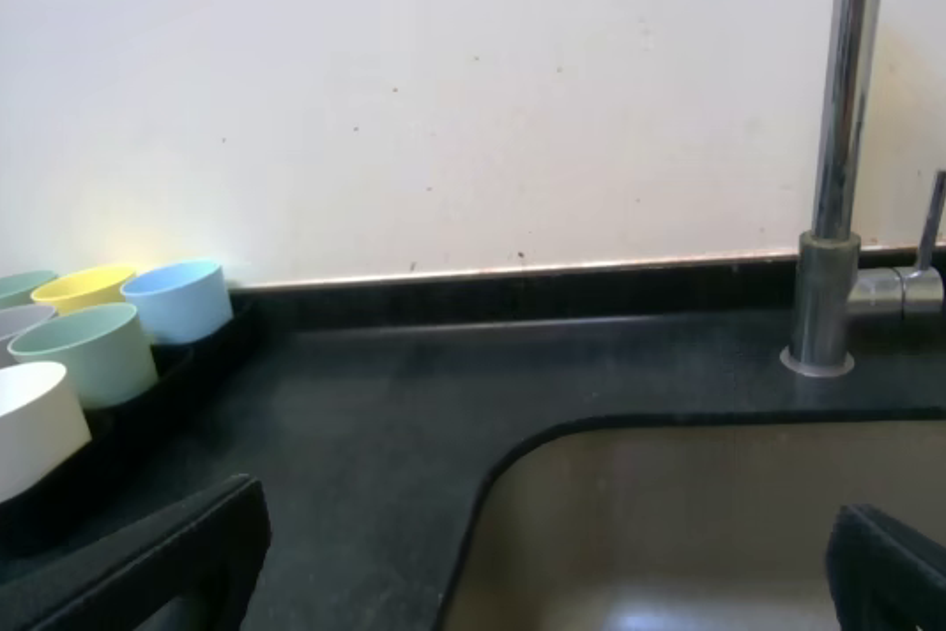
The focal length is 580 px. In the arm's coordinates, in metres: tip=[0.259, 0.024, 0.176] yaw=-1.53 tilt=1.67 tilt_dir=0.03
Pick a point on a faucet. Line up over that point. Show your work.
Faucet: pixel (839, 292)
Where the gripper would land: below the image
Error right in the image ~ 0.140 m
Error up in the image ~ 0.241 m
Image right, in the arm's axes = (cos(yaw), sin(yaw)) = (cos(-1.53), sin(-1.53)) = (0.041, -0.999)
Image up, in the arm's axes = (-sin(yaw), cos(yaw)) = (0.999, 0.041)
Move = error right * image right + error up * image up = 0.140 * (0.041, -0.999) + 0.241 * (0.999, 0.041) = (0.246, -0.130) m
Goal = tip + move = (0.259, 0.024) + (0.246, -0.130) = (0.505, -0.106) m
Distance to move = sqrt(0.246**2 + (-0.130)**2) = 0.278 m
Lined up before moving (within 0.02 m)? 0.278 >= 0.02, so no
